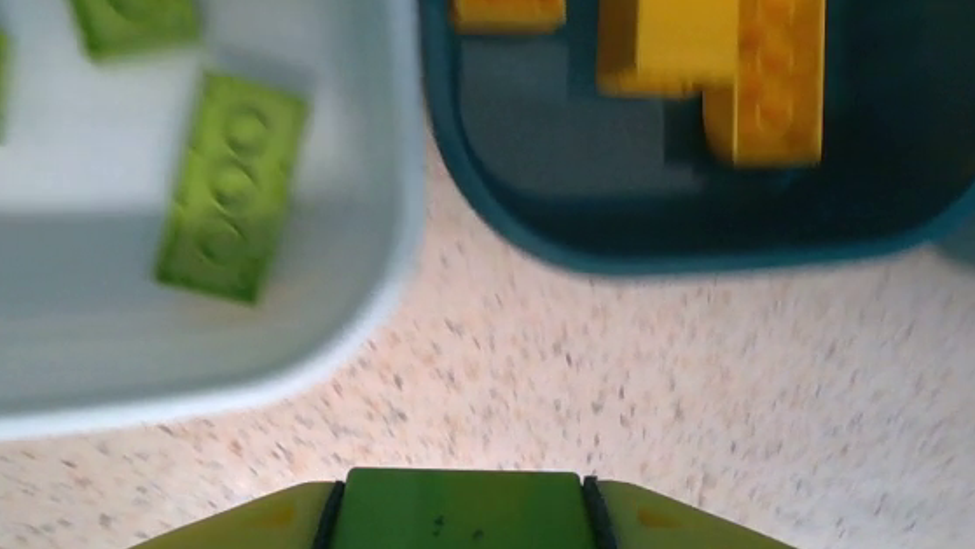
Which direction, left or right, should a viewer glance to move from the small green lego @ (228, 215) over to the orange-yellow brick @ (762, 119) in this picture?
Answer:
right
Which horizontal direction in the camera image points from the orange-yellow brick @ (762, 119) toward the small green lego @ (228, 215): right or left?
Answer:
left
